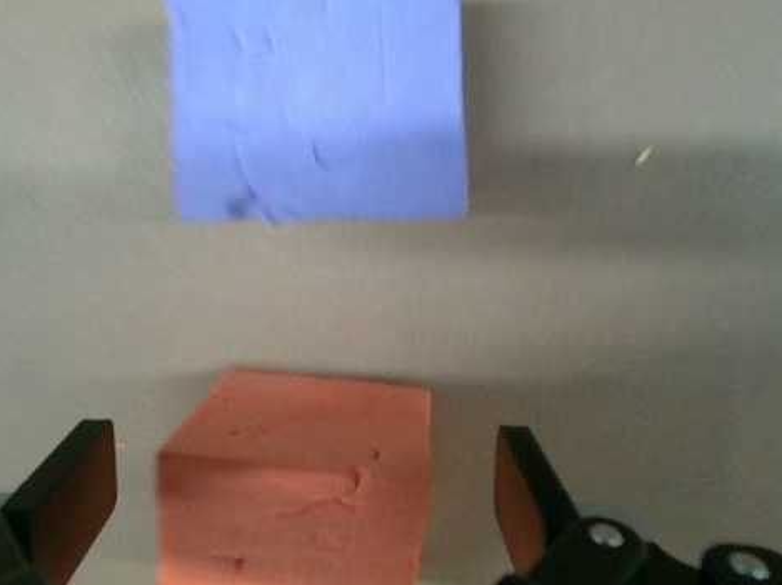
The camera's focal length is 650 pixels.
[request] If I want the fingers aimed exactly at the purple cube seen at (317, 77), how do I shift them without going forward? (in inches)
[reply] Shift it 0.2 inches to the right and 3.7 inches up.
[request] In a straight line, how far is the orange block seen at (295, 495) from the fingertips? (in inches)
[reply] 1.0 inches in a straight line.
